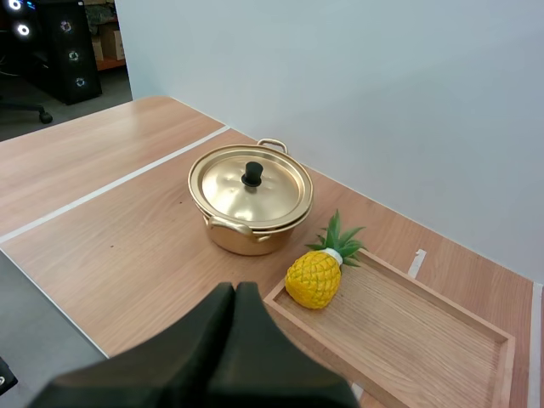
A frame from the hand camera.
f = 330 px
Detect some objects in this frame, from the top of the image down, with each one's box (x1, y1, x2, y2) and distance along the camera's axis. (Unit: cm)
black computer tower: [19, 0, 102, 105], 184.3 cm
cardboard box: [99, 23, 125, 60], 216.8 cm
cardboard box: [92, 36, 104, 61], 213.8 cm
black office chair: [0, 96, 53, 124], 182.6 cm
gold pot: [189, 139, 313, 255], 42.7 cm
yellow pineapple: [286, 210, 364, 309], 36.0 cm
wooden tray: [265, 251, 515, 408], 38.6 cm

